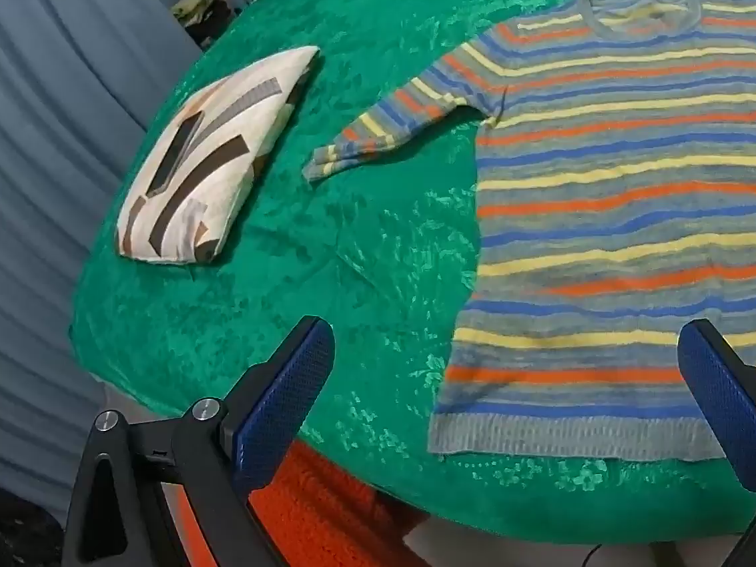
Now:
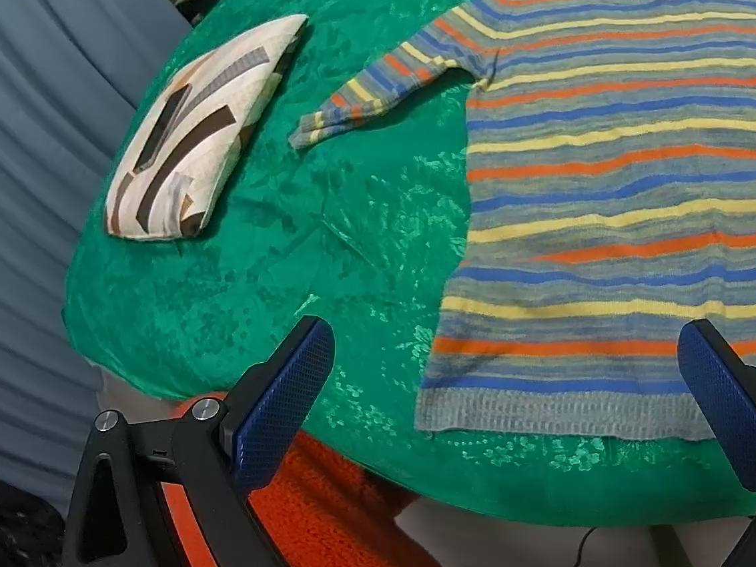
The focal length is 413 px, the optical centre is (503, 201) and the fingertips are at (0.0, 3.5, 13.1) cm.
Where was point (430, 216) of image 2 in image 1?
[441, 250]
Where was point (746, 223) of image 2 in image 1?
[743, 256]
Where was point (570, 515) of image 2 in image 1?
[574, 532]
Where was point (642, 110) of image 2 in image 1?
[645, 148]
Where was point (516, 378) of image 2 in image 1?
[524, 404]
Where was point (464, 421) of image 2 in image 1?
[474, 444]
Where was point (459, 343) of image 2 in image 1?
[470, 371]
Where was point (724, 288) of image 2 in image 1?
[721, 318]
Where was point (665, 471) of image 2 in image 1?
[665, 491]
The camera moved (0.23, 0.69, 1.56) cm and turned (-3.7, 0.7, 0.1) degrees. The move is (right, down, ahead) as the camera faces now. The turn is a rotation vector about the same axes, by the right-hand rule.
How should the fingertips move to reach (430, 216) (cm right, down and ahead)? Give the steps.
Match in image 1: (441, 250)
Lens distortion: small
With the camera's turn undone = (441, 250) rotated by (3.7, -0.7, -0.1) degrees = (436, 223)
Parallax in y = 223 − 216 = 7 px, too small to triangulate
Depth by eye ≈ 31.5 cm
Right of the camera = (x − centre x) × depth / focal length = (430 − 503) × 31.5 / 413 = -5.6 cm
Down from the camera = (y − centre y) × depth / focal length = (216 − 201) × 31.5 / 413 = 1.1 cm
From the fingertips = (right, down, depth) − fingertips = (-5.6, 1.1, 31.5) − (0.0, 3.5, 13.1) = (-5.6, -2.4, 18.4) cm
Would the fingertips close on that exact spot? no
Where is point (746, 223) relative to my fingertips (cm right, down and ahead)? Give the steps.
Match in image 1: (743, 256)
Lens distortion: large, but it mostly cancels out here
With the camera's turn undone = (743, 256) rotated by (3.7, -0.7, -0.1) degrees = (735, 228)
Parallax in x = 735 − 746 = -11 px
Pixels from centre = 735 − 503 = 232 px
Depth = (focal length × move right − pixels from centre × move ahead) / parallax = (413 × 0.23 − 232 × 1.56) / (-11) = (94.99 − 361.92) / (-11) = -266.93 / (-11) = 24.3 cm
Right of the camera ≈ 16.4 cm
Down from the camera ≈ 1.5 cm
From the fingertips = (right, down, depth) − fingertips = (16.4, 1.5, 24.3) − (0.0, 3.5, 13.1) = (16.4, -2.0, 11.2) cm
Would the fingertips close on that exact spot? no
